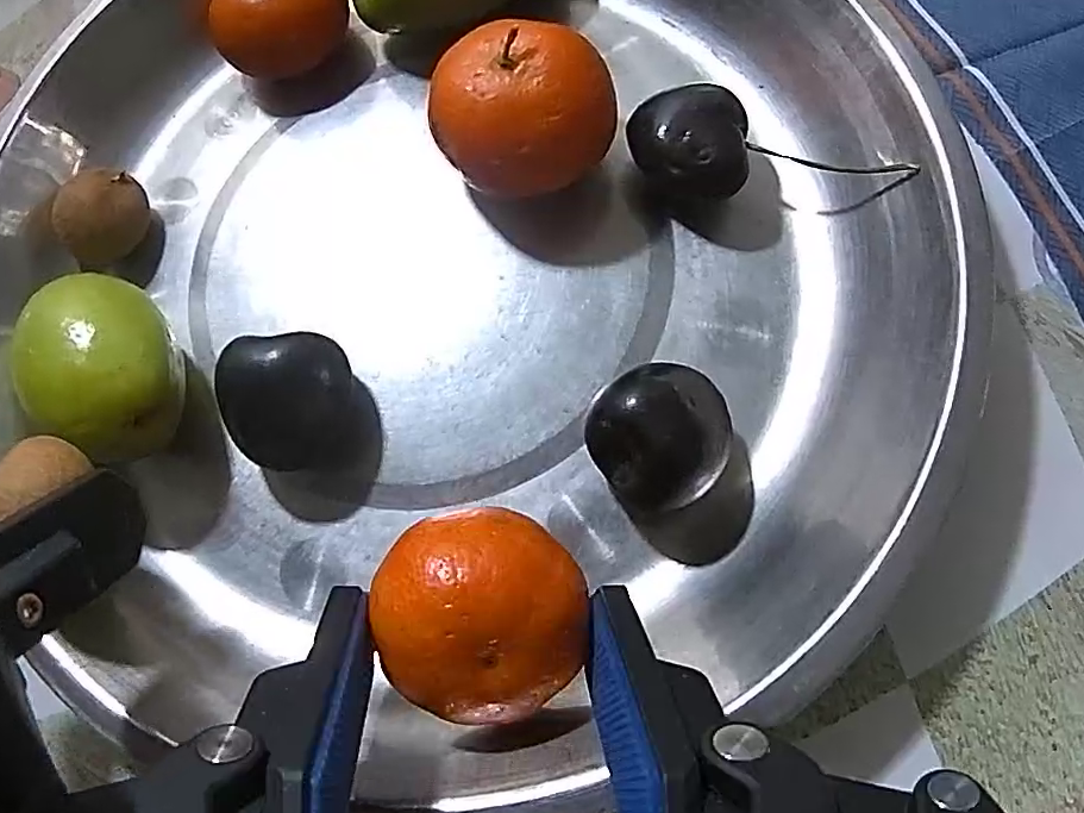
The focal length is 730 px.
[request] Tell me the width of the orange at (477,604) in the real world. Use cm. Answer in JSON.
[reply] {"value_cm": 3.4}
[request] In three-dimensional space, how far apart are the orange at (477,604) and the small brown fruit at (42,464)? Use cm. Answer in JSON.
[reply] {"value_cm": 8.1}
